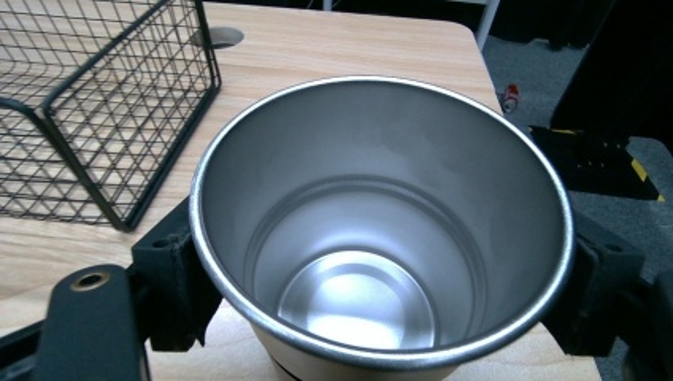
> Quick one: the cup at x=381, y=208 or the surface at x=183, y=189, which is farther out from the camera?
The surface at x=183, y=189
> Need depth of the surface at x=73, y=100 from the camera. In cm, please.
25.0 centimetres
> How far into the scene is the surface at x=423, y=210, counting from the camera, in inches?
4.5 inches
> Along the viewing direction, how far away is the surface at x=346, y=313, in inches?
4.5 inches
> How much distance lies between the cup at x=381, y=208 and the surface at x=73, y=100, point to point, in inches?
10.0 inches
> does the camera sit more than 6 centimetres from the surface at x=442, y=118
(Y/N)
Y
